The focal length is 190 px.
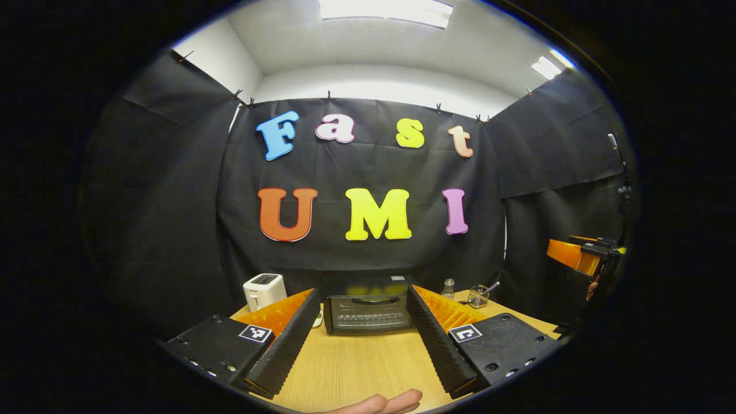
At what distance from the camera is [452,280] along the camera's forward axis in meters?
0.560

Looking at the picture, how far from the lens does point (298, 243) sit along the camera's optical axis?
2.627 feet

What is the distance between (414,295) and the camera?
0.124 m

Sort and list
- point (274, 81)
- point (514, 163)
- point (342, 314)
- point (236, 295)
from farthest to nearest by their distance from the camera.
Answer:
point (274, 81) > point (514, 163) > point (236, 295) > point (342, 314)

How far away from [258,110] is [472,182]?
1436 millimetres

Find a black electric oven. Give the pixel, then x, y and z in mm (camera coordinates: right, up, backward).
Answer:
(368,310), at (8, -344, -479)

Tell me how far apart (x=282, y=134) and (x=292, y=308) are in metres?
1.064

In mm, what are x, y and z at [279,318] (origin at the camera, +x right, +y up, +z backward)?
(-53, -75, -85)

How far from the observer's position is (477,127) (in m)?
1.078

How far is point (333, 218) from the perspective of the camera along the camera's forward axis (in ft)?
2.811

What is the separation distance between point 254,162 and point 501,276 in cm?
165.1

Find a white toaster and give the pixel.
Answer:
[264, 291]

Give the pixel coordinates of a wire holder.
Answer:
(478,296)

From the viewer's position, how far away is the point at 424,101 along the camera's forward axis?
1.176 metres

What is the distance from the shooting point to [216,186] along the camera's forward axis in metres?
0.683

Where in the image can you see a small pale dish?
[319,318]

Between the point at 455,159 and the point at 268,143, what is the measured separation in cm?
110.9

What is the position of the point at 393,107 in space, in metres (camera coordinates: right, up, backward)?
(0.187, 0.775, -1.040)

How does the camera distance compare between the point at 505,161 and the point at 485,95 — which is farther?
the point at 485,95

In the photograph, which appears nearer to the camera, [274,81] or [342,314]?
[342,314]

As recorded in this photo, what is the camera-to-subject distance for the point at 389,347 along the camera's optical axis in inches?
15.62
